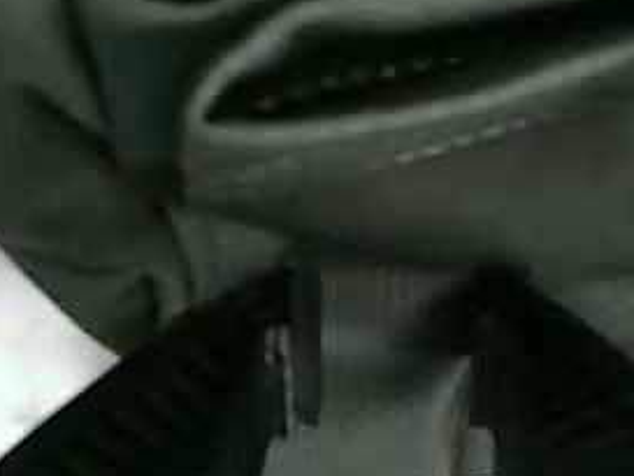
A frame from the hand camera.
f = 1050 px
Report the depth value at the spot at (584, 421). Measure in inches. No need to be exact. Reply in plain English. The camera sees the spot at (584, 421) at a depth of 4 inches.
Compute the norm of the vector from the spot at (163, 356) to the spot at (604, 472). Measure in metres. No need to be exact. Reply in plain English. Straight-line distance, the spot at (163, 356) to the spot at (604, 472): 0.05 metres.
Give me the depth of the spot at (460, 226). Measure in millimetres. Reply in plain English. The spot at (460, 226) sits 132 millimetres from the camera.
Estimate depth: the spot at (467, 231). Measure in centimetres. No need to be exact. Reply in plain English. From the viewpoint of this photo, the spot at (467, 231) is 13 centimetres away.
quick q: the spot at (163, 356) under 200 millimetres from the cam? yes
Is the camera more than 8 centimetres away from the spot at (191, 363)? yes
